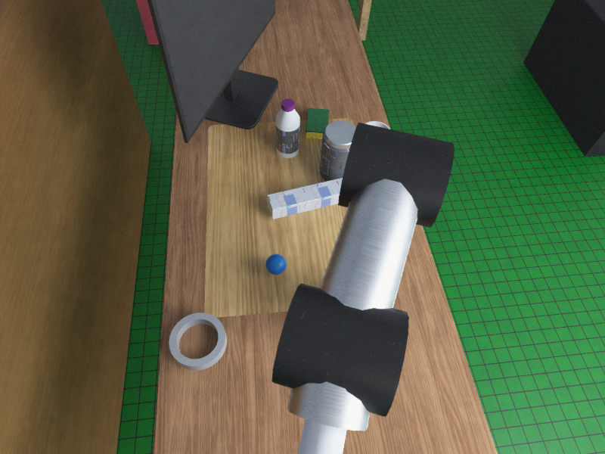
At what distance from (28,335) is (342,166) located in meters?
0.739

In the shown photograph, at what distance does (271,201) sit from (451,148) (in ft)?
1.754

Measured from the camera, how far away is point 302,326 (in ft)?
1.352

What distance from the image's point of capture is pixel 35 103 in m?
0.971

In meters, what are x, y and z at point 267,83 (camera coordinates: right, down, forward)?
(-0.100, -0.409, 1.251)

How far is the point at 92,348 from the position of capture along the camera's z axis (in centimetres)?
117.6

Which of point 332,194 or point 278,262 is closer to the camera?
point 278,262

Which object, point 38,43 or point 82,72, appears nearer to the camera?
point 38,43

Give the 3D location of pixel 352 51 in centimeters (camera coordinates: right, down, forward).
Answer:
(15.7, -54.9, 137.0)

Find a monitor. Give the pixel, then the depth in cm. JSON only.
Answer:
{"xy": [213, 60], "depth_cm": 99.9}

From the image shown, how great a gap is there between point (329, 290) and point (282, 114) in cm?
64.8

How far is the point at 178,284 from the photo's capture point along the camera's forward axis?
0.894 meters

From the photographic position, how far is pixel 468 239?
175.2 centimetres

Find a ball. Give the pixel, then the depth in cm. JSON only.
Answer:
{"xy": [276, 264], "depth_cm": 88.1}

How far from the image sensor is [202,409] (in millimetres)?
759

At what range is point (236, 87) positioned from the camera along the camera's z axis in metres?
1.197

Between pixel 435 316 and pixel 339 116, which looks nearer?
pixel 435 316

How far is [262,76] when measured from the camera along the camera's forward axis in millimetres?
1268

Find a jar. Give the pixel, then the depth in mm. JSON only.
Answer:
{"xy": [335, 149], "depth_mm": 962}

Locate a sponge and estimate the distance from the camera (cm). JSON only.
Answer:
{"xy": [316, 122], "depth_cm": 113.7}

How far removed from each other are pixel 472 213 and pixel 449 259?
0.877ft
